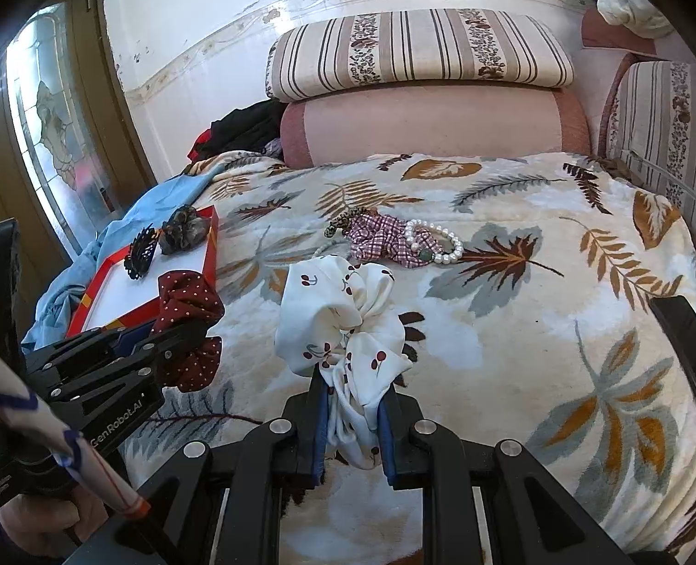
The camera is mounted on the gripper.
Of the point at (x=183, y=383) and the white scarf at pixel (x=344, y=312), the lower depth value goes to the white scarf at pixel (x=344, y=312).
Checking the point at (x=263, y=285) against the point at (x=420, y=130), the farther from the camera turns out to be the point at (x=420, y=130).
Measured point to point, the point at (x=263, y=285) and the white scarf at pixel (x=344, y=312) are 205 millimetres apart.
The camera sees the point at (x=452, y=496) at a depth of 45 millimetres.
